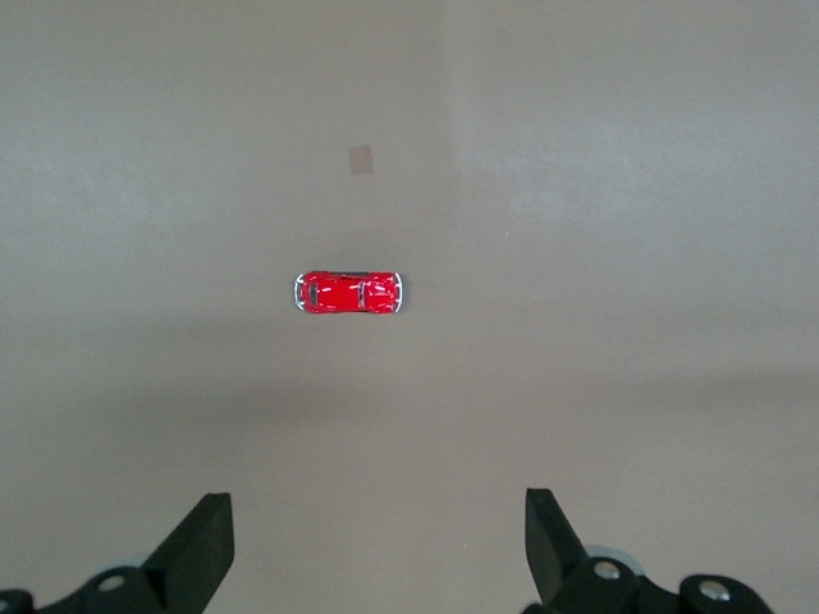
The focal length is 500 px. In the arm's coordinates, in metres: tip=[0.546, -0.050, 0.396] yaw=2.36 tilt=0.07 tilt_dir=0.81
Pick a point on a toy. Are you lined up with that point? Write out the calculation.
Toy: pixel (348, 292)
Going straight down, the gripper lands at: (403, 309)
Offset right in the image ≈ -0.057 m
Offset up in the image ≈ 0.025 m
Image right, in the arm's axes = (cos(yaw), sin(yaw)) = (cos(2.36), sin(2.36)) = (-0.710, 0.704)
Image up, in the arm's axes = (-sin(yaw), cos(yaw)) = (-0.704, -0.710)
Move = offset right × image right + offset up × image up = -0.057 × (-0.710, 0.704) + 0.025 × (-0.704, -0.710) = (0.023, -0.058) m
Target = tip + move = (0.546, -0.050) + (0.023, -0.058) = (0.569, -0.108) m
Distance to move = √(0.023² + (-0.058)²) = 0.062 m
Lined up (within 0.02 m)? 0.062 ≥ 0.02, so no
